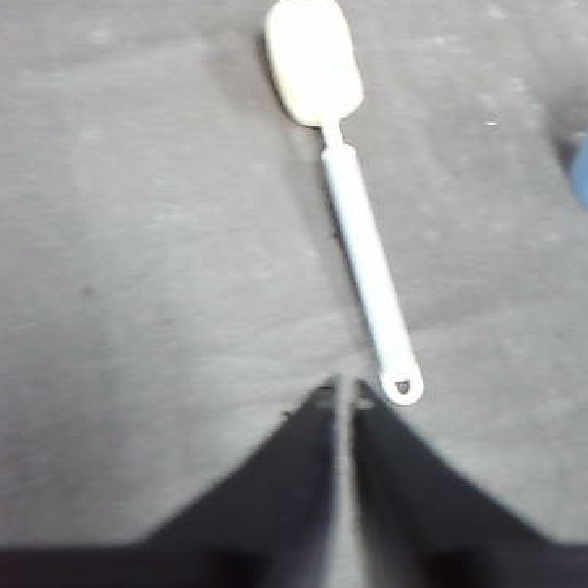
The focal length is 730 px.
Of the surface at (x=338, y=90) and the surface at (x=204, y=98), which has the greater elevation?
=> surface at (x=338, y=90)
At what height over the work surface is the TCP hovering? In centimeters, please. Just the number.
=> 23.4
